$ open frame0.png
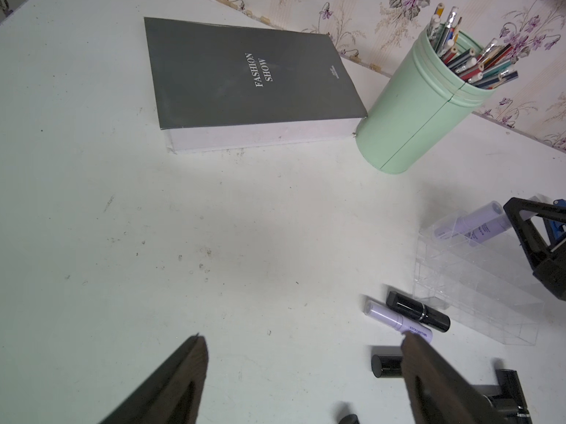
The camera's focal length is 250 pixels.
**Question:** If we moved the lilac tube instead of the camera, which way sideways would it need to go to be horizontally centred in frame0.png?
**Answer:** Left

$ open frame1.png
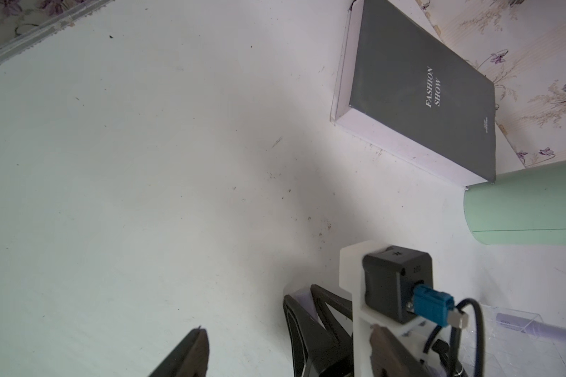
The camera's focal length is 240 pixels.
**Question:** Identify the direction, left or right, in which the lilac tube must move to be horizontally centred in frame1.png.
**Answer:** Left

